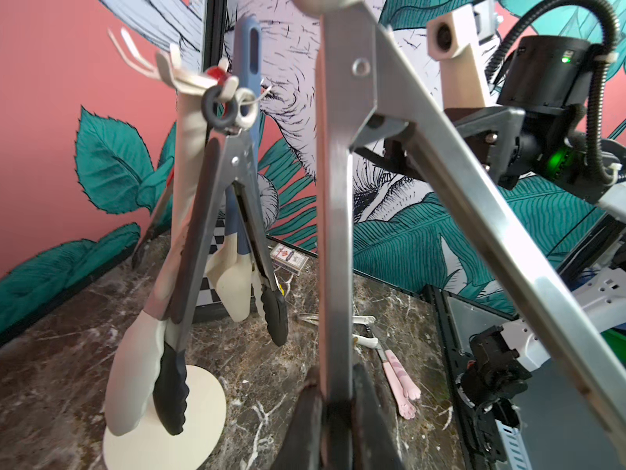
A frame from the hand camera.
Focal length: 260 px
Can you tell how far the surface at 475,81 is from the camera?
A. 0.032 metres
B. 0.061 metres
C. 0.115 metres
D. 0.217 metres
D.

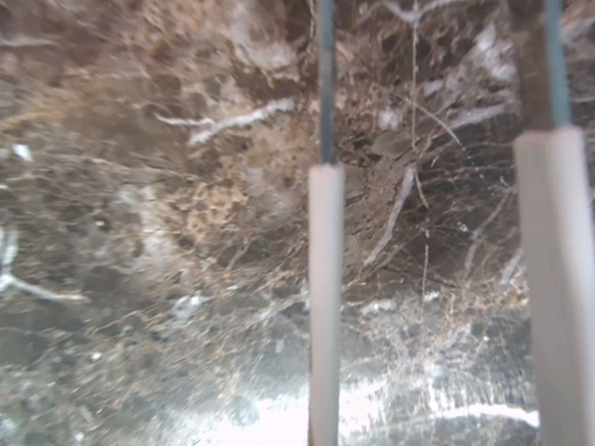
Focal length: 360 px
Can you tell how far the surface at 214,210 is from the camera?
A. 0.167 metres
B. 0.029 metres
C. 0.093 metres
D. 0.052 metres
A.

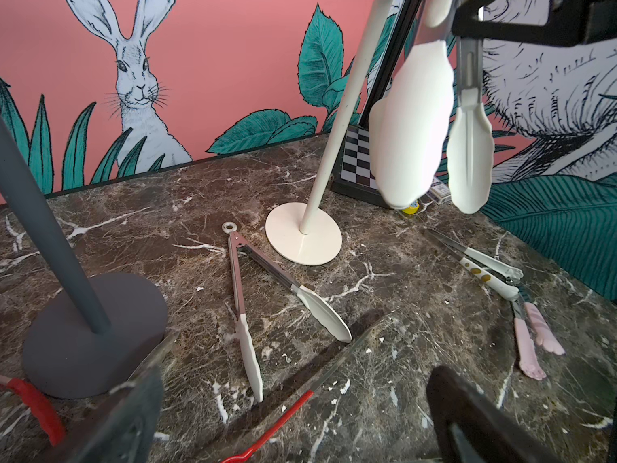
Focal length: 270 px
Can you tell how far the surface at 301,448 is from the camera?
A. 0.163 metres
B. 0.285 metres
B.

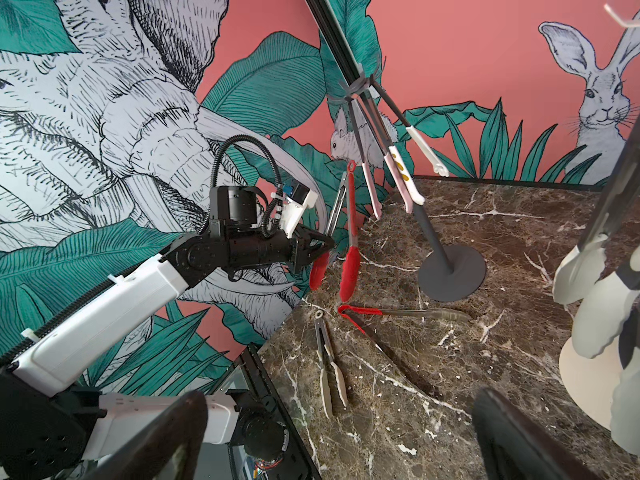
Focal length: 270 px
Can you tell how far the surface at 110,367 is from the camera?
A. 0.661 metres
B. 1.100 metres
A.

